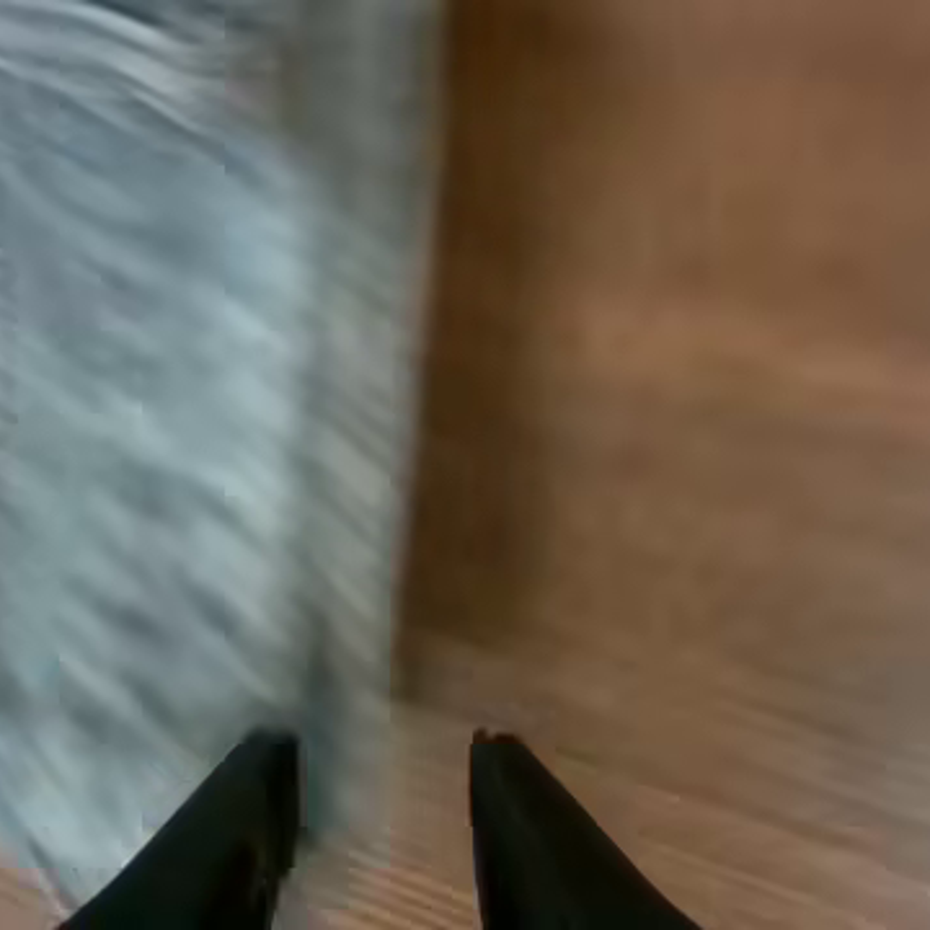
fingertips → the shorts at (6, 388) (millimeters): 149
